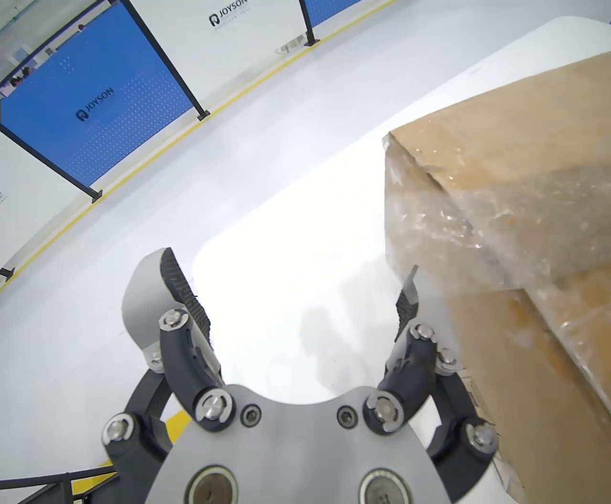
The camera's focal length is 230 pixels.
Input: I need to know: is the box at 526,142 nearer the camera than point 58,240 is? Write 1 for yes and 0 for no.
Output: 1
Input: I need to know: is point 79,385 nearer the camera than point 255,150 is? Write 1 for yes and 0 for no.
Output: 1
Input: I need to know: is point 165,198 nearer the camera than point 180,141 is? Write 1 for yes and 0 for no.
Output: 1
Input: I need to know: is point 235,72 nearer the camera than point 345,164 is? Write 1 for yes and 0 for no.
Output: 0
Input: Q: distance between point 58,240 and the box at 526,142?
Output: ~3.17m
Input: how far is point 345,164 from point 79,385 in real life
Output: ~1.79m
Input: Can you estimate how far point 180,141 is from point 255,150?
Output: ~1.04m
